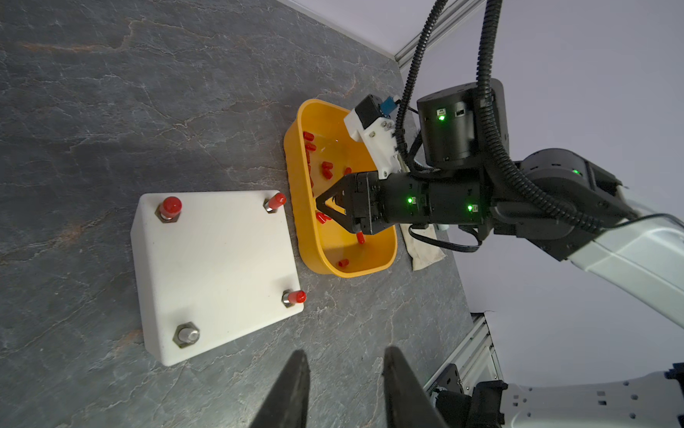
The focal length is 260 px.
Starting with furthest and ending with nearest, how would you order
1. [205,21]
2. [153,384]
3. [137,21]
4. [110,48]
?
[205,21] > [137,21] > [110,48] > [153,384]

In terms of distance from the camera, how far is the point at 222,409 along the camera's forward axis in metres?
0.266

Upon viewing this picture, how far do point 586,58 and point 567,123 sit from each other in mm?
117

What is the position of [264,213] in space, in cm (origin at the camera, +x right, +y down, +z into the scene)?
(-6.9, 0.0, 23.2)

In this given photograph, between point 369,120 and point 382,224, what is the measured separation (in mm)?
107

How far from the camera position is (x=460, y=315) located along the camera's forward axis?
630mm

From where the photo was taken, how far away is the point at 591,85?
52.3cm

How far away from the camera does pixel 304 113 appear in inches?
15.23

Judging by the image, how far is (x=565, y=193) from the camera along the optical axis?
0.181 metres

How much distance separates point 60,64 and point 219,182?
16.9cm

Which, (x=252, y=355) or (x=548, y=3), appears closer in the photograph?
(x=252, y=355)

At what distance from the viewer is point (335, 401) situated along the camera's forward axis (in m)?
0.352

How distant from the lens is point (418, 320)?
51.6 centimetres

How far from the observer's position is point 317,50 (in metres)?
0.514

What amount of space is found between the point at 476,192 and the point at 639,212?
103 mm

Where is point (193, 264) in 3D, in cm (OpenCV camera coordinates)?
(-10.5, 3.3, 18.4)

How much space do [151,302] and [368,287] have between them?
0.331 metres

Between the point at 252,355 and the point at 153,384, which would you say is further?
the point at 252,355

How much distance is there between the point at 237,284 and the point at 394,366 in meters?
0.154

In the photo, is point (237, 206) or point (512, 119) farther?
point (512, 119)

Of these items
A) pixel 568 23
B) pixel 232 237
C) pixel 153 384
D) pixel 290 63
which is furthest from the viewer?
pixel 568 23

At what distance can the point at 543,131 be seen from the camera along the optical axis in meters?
0.577

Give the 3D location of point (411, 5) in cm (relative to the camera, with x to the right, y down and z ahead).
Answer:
(16.6, -46.7, 62.9)
